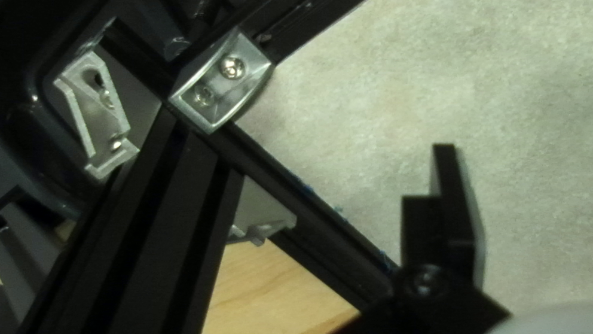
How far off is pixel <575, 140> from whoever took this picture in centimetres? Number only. 24.2
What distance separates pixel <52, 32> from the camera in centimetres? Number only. 26.6
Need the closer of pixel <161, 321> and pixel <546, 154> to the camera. pixel <161, 321>
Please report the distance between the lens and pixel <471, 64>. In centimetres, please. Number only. 22.5
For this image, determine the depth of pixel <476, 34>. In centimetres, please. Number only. 21.7
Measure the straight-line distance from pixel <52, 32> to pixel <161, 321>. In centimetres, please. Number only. 14.2
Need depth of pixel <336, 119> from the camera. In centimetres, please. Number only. 24.6
